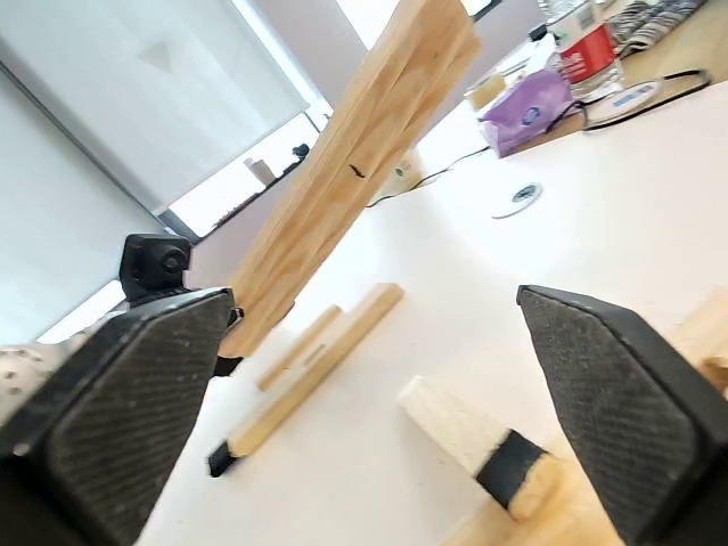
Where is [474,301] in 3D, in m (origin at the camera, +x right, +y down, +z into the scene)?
(0.094, 0.024, 0.292)

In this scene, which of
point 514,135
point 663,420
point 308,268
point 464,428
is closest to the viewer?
point 663,420

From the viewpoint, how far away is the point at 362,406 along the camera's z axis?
27.6 centimetres

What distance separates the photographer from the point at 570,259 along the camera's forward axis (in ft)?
0.841

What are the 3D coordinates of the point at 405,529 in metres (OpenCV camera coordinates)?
(0.021, 0.133, 0.177)

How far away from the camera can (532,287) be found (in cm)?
9.5

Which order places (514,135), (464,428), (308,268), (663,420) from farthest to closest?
(514,135) → (308,268) → (464,428) → (663,420)

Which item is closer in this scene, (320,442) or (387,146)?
(387,146)

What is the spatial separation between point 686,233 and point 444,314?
6.69 inches

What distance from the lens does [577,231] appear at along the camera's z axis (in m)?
0.276

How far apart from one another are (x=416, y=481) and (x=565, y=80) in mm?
548

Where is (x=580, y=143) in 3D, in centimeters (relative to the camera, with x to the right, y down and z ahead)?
(24.7, -14.8, 39.4)

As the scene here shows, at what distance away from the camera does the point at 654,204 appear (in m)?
0.243

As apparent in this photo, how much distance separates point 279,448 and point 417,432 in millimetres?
147

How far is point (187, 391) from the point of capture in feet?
0.251

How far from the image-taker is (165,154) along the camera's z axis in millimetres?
1800

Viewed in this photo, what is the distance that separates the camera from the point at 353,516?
20.1 cm

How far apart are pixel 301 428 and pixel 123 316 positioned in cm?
27.3

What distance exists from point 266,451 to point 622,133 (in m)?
0.466

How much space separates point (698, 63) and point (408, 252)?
0.405 meters

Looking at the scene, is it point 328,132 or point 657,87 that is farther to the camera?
point 657,87

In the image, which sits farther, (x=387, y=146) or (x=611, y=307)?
(x=387, y=146)

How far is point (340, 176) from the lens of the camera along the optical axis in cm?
20.5
